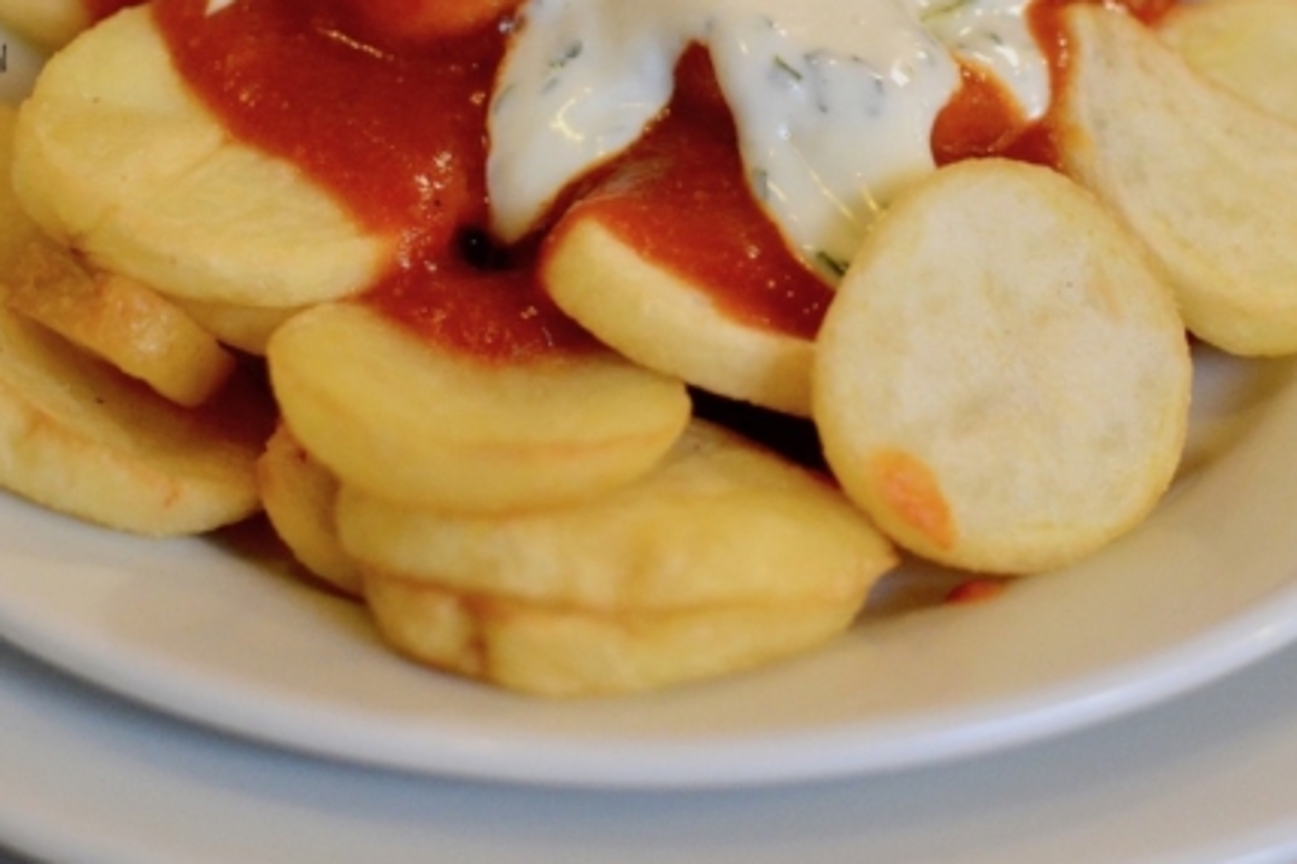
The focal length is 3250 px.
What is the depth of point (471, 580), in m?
0.321
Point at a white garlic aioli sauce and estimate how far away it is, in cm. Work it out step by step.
Location: (768, 34)
Edges: (501, 65), (1034, 40)
Apparent span = √((1034 − 501)² + (65 − 40)²) = 534 px
True span ≈ 6.1 cm
Distance = focal length × true span / apparent span = 3250 × 6.1 / 534 = 37.1 cm
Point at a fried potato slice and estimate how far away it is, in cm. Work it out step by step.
Location: (622, 574)
Edges: (368, 598), (895, 556)
Apparent span = √((895 − 368)² + (598 − 556)²) = 529 px
True span ≈ 5.2 cm
Distance = focal length × true span / apparent span = 3250 × 5.2 / 529 = 31.9 cm
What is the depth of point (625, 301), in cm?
34.4
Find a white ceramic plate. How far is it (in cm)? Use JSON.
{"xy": [901, 677], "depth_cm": 32.2}
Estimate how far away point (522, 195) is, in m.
0.368
